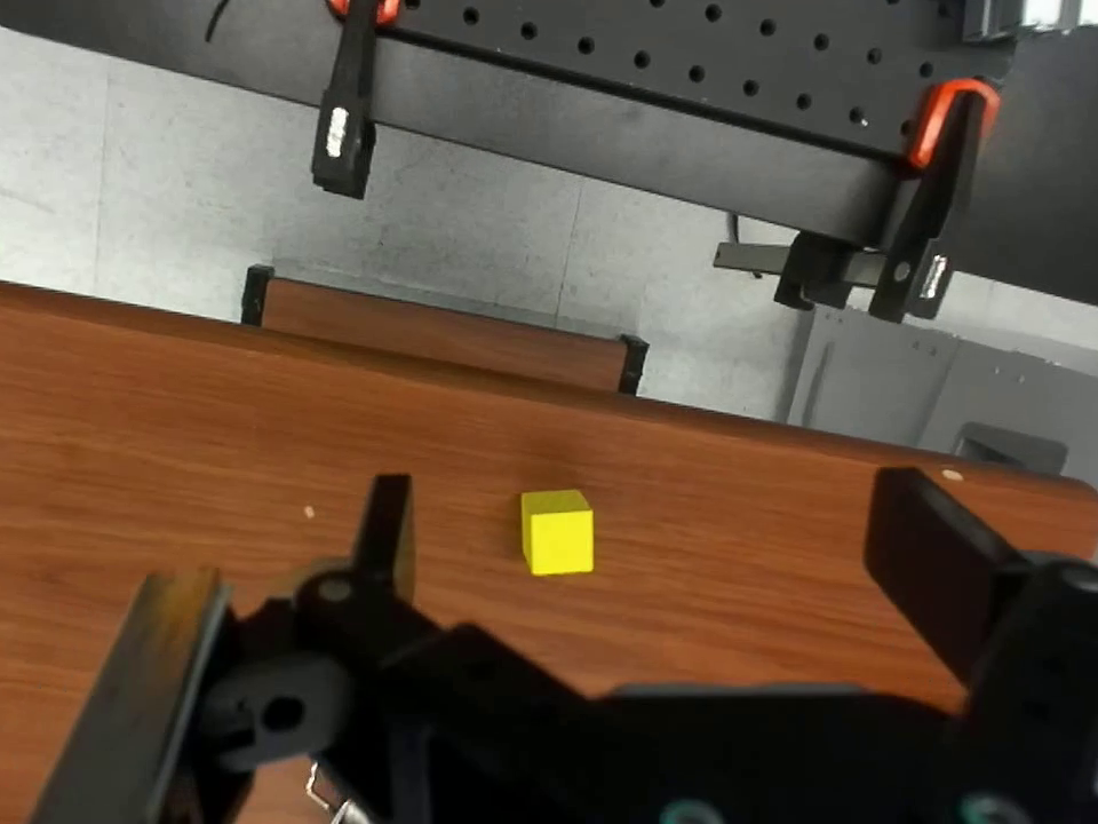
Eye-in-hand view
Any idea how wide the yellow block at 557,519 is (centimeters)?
3.4 cm

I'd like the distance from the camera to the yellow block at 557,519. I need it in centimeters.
39.9 cm

